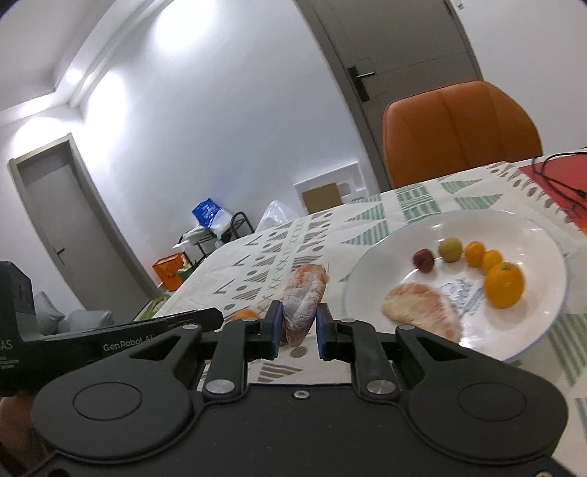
the spot at pixel (158, 211) vs the spot at pixel (328, 63) nearer - The spot at pixel (328, 63)
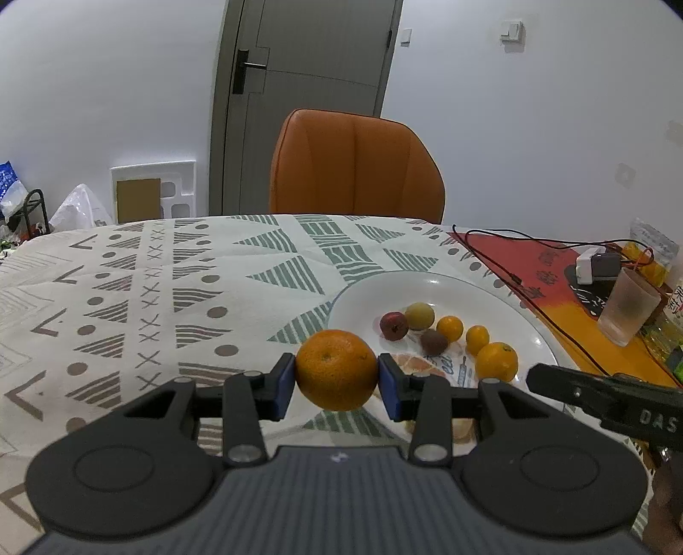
the spot at pixel (477, 267) vs the spot at pixel (140, 439) nearer - The spot at pixel (140, 439)
